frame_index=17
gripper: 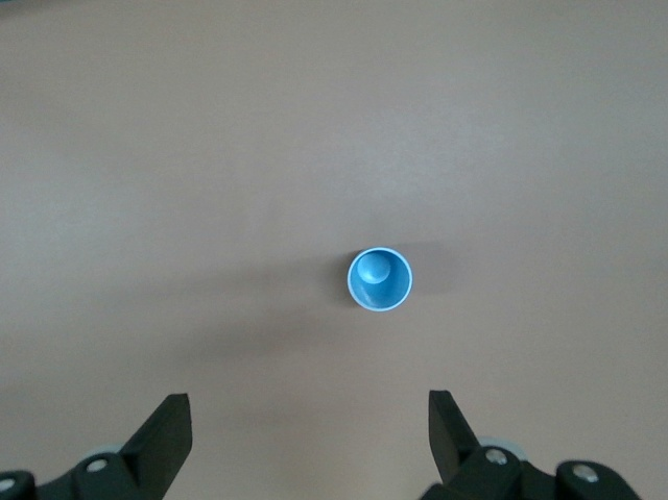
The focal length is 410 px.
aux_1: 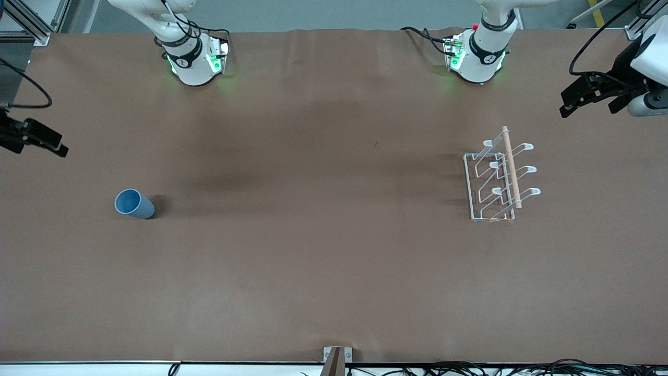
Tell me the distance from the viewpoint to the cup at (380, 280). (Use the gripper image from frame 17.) Around 59.5 cm
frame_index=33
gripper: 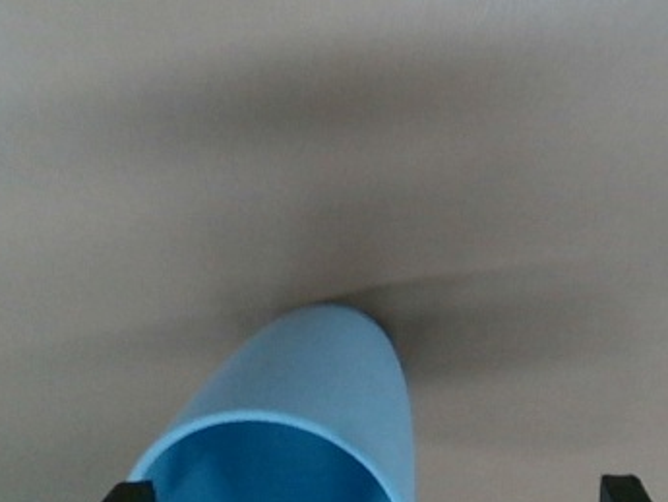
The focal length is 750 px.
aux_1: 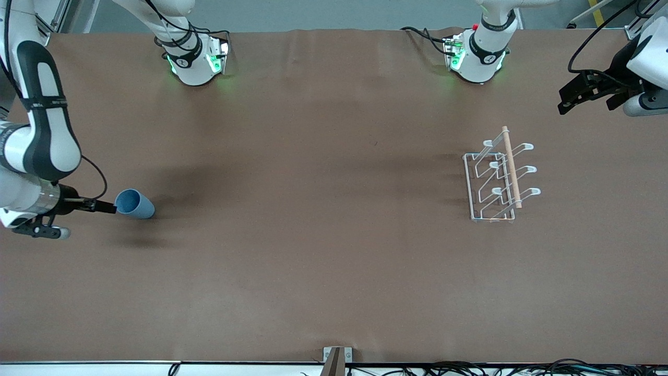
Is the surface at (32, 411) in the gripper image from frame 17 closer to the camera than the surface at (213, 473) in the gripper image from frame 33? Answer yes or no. No
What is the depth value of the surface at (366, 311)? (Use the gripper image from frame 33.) Around 29.5 cm
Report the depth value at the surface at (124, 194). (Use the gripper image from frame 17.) Around 59.7 cm
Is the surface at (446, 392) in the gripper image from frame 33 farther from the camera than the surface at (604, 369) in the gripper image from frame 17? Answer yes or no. No
